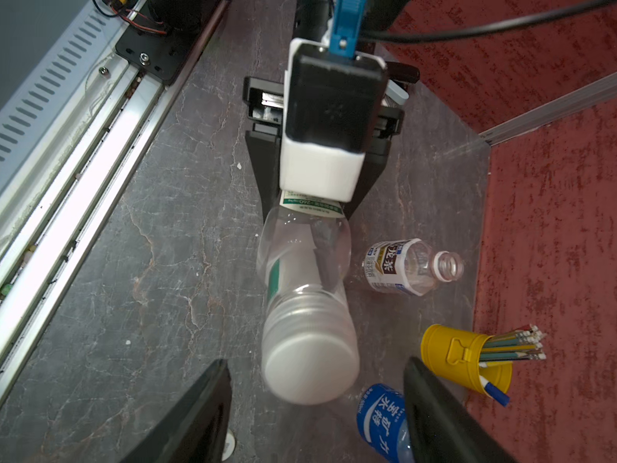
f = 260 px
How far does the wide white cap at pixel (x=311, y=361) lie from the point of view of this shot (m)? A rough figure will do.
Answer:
0.10 metres.
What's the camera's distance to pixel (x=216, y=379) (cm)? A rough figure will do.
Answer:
9 centimetres.
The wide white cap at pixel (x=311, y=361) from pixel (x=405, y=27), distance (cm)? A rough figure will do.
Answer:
72 centimetres.
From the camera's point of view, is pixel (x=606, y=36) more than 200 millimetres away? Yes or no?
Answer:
Yes.
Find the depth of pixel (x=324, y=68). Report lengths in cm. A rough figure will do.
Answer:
8 centimetres.
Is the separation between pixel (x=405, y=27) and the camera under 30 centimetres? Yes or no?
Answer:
No.
